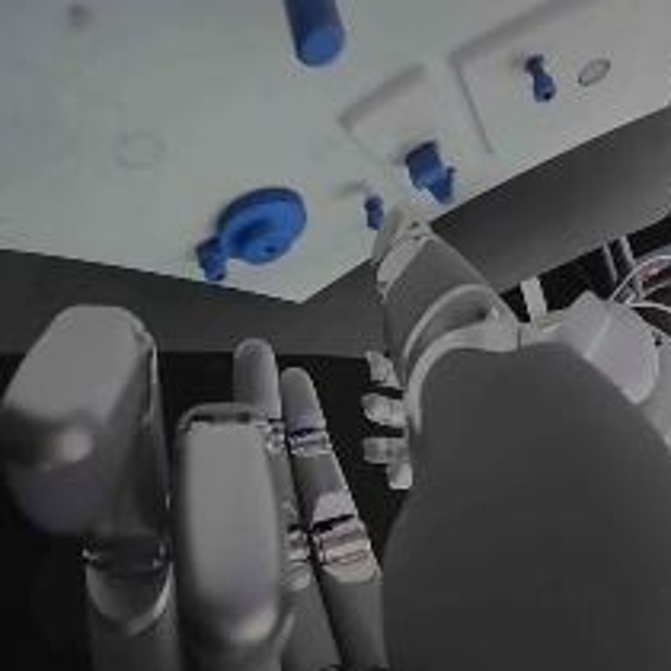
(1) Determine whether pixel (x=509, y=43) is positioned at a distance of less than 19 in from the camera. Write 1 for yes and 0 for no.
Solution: 1
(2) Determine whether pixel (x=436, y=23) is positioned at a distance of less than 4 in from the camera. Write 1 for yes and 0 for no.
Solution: 0
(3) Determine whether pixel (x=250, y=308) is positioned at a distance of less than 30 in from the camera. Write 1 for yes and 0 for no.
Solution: 1
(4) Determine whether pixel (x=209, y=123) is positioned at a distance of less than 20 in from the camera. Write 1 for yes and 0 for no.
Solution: 1
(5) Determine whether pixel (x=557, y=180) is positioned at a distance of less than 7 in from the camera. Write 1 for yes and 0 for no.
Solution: 0
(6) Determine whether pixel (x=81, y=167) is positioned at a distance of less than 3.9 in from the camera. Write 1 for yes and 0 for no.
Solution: 0
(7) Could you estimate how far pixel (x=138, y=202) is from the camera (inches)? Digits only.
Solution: 8.9
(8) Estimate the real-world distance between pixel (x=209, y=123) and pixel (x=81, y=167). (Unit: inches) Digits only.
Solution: 2.5
